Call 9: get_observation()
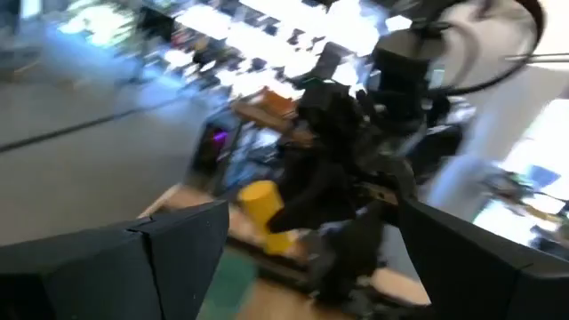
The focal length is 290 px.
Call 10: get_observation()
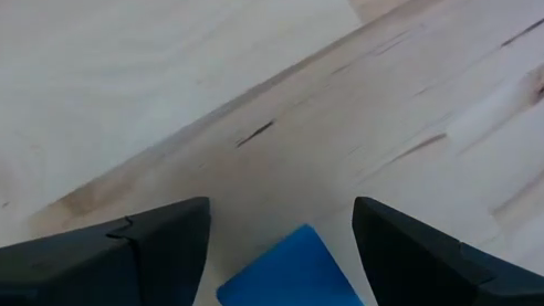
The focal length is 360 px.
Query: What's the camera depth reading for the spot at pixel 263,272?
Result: Around 0.3 feet
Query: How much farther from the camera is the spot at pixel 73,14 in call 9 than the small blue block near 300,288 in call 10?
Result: 12.9 feet
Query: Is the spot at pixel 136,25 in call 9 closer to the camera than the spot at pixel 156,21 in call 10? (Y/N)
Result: N
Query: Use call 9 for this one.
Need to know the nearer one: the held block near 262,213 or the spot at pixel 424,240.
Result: The spot at pixel 424,240
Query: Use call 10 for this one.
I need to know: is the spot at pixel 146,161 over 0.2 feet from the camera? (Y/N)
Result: Y
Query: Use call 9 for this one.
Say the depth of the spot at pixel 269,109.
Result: Around 6.4 feet
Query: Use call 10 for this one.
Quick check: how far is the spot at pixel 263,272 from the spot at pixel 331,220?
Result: Around 0.1 feet
